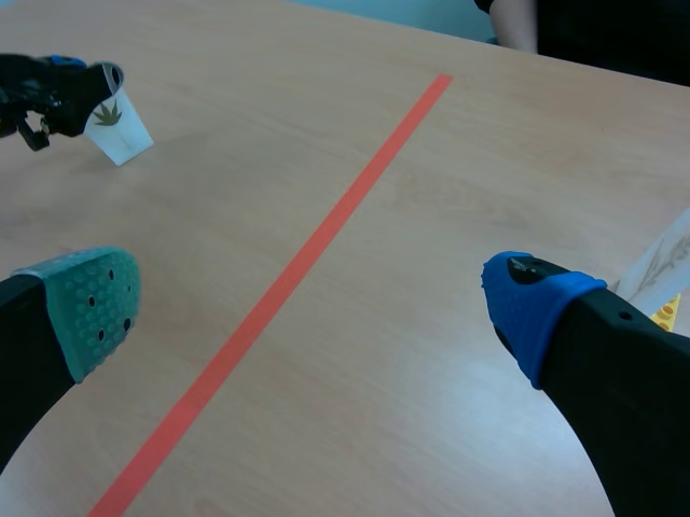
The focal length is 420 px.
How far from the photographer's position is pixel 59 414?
323mm

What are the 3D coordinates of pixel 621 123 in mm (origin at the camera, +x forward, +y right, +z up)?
(469, 304, 150)

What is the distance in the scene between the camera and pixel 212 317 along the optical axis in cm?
36.3

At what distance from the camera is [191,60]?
0.59 m

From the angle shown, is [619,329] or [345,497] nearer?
[619,329]

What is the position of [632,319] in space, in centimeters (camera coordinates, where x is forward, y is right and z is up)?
(7.5, 5.0, -1.1)

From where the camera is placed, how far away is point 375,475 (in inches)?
11.34

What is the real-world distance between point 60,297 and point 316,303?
283mm

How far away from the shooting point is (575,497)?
0.27 m

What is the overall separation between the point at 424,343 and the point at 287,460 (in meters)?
0.14

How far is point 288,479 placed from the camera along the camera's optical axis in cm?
28.9

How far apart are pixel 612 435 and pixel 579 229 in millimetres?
362

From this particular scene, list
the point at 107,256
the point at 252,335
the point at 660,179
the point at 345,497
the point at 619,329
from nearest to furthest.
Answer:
the point at 619,329 → the point at 107,256 → the point at 345,497 → the point at 252,335 → the point at 660,179

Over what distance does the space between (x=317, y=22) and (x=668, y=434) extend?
2.264 ft

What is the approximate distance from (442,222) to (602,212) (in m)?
0.15

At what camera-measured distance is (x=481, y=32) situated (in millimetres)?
982

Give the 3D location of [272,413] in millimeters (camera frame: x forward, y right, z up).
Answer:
(315, -60, -118)

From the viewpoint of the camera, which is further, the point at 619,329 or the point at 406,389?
the point at 406,389

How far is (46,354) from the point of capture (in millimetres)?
83

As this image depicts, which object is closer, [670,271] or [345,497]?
[670,271]

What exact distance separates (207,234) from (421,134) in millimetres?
257

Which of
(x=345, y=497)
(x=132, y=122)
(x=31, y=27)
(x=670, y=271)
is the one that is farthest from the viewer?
(x=31, y=27)

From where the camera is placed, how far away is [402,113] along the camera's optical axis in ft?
1.64
